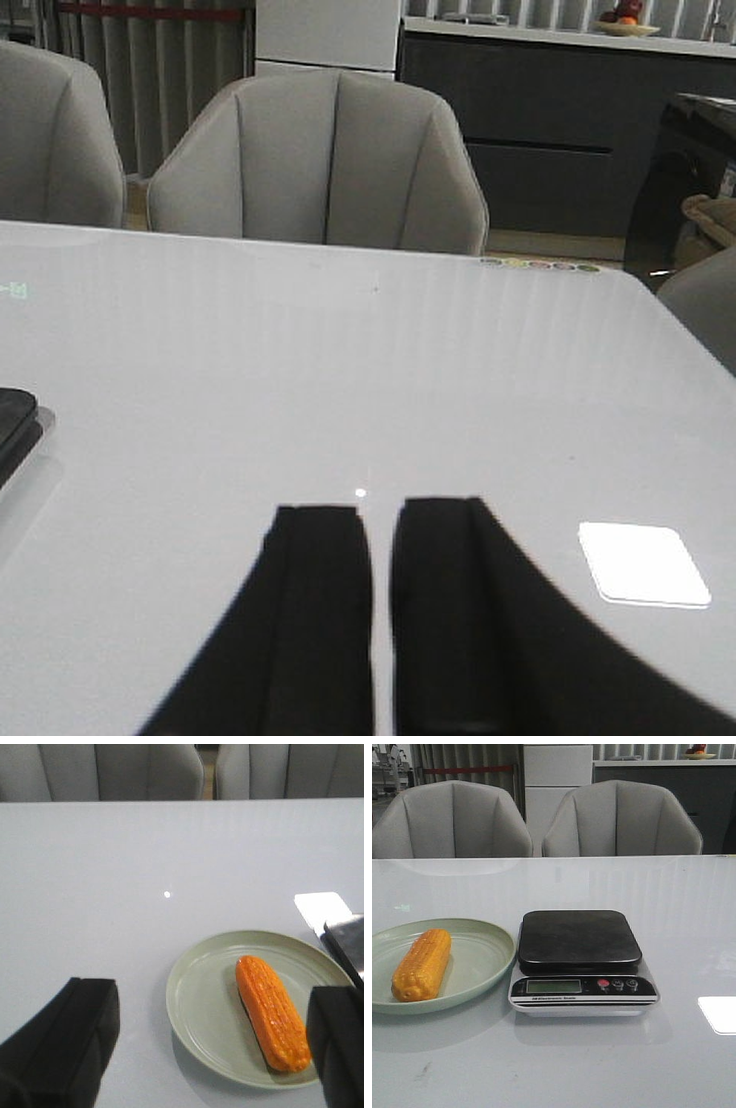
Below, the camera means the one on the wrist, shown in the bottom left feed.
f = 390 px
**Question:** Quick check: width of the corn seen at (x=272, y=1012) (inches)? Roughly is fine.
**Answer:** 2 in

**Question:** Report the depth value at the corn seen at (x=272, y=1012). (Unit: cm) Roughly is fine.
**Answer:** 36 cm

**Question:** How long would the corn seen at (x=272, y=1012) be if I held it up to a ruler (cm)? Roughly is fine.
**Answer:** 13 cm

